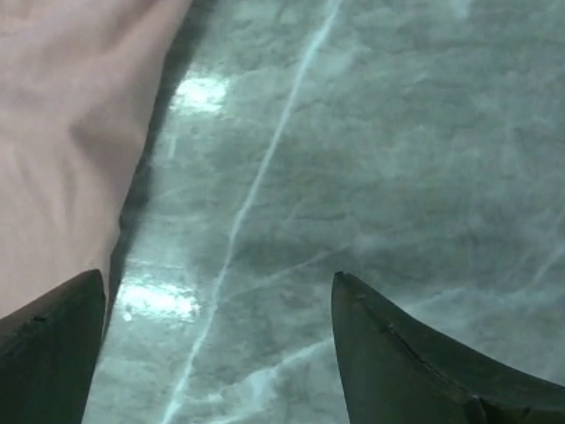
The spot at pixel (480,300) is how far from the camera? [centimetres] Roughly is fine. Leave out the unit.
19
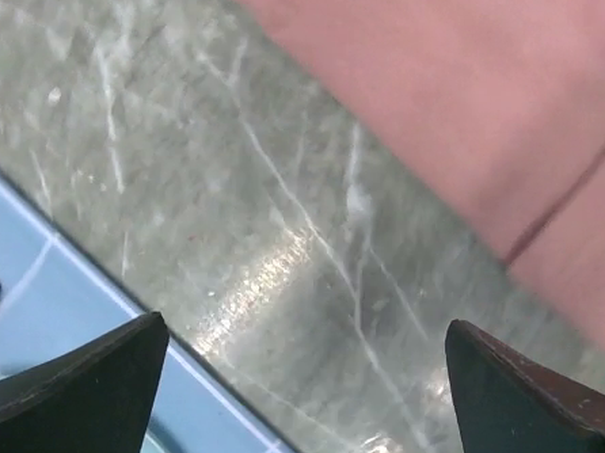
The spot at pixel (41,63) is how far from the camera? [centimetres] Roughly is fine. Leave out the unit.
31
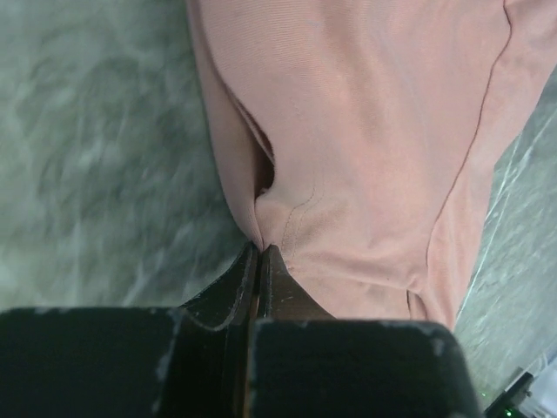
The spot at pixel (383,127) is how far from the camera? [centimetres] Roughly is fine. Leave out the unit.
17
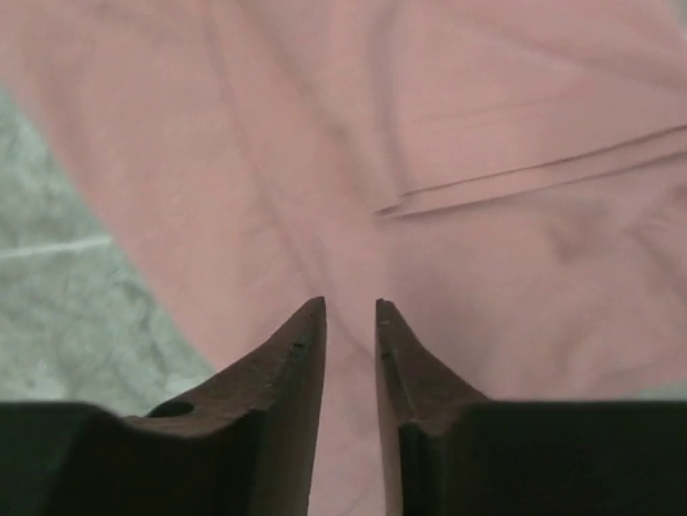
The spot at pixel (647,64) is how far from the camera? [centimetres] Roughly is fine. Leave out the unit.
21
